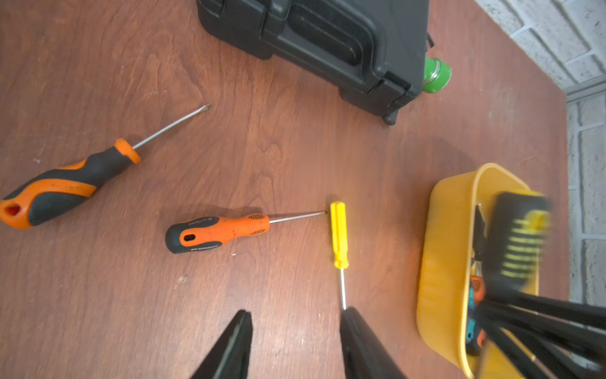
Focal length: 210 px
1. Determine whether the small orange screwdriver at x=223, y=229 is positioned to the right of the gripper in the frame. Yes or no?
No.
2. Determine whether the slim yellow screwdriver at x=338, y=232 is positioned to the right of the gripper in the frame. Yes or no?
Yes.
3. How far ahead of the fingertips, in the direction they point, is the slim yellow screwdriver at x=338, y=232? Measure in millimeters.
About 131 mm.
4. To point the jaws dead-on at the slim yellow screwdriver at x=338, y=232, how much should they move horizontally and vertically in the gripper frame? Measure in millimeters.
Right by 45 mm and down by 53 mm.
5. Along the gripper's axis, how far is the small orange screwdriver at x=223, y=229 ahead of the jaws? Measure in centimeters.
Approximately 8.5 cm.
